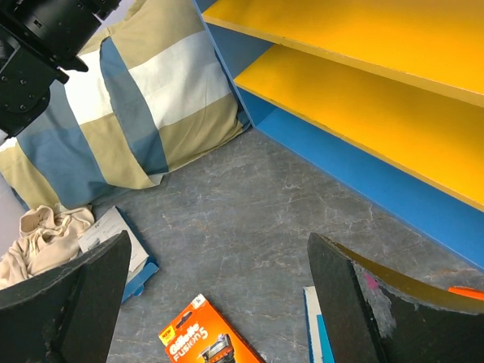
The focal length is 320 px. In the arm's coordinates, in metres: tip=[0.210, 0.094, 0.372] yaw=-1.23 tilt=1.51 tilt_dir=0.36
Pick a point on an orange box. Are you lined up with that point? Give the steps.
Orange box: at (209, 353)
Going straight down, the gripper lands at: (333, 360)
Gap right in the image ≈ -0.171 m
Gap up in the image ≈ 0.020 m
Image right, in the arm's axes = (cos(yaw), sin(yaw)) = (cos(-1.23), sin(-1.23)) = (0.334, -0.942)
Image up, in the arm's axes = (-sin(yaw), cos(yaw)) = (0.942, 0.334)
Move = gap right × image right + gap up × image up = -0.171 × (0.334, -0.942) + 0.020 × (0.942, 0.334) = (-0.038, 0.168) m
New position = tip + move = (0.210, 0.094) + (-0.038, 0.168) = (0.172, 0.262) m
Length of the move = √((-0.038)² + 0.168²) = 0.172 m
Lined up (within 0.02 m)? 0.172 ≥ 0.02, so no
